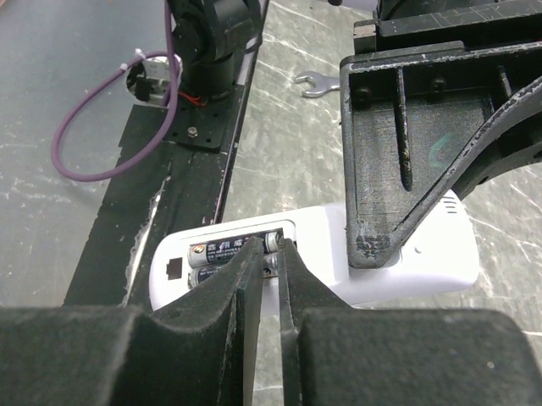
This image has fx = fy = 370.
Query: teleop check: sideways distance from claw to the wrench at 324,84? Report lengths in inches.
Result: To be in line with the wrench at 324,84, the fingertips should slide 2.5 inches right.
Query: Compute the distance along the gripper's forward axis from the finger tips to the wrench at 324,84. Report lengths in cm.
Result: For the fingertips to be even with the wrench at 324,84, the arm must advance 37.8 centimeters.
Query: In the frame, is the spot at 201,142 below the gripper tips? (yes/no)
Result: No.
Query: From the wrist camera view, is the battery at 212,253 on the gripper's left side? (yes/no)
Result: yes
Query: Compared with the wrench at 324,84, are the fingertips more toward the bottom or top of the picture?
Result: The fingertips are closer to the bottom edge than the wrench at 324,84.
